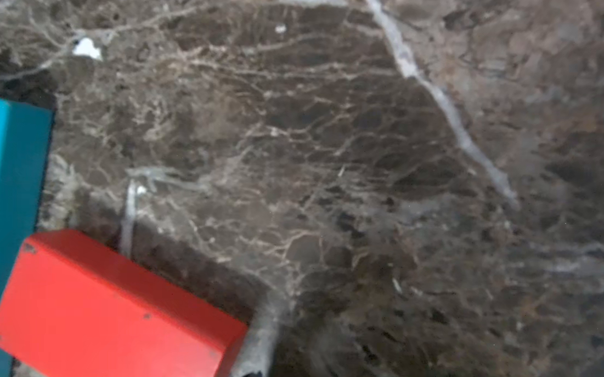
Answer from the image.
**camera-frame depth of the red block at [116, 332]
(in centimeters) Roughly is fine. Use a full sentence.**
The red block at [116, 332] lies at roughly 10 cm from the camera.

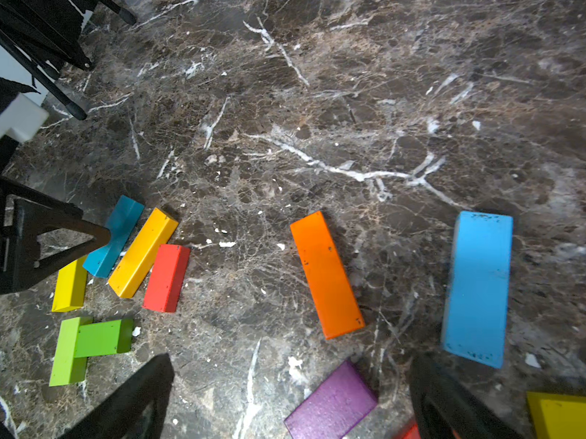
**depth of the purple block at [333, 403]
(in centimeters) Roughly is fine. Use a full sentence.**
The purple block at [333, 403] lies at roughly 16 cm from the camera.

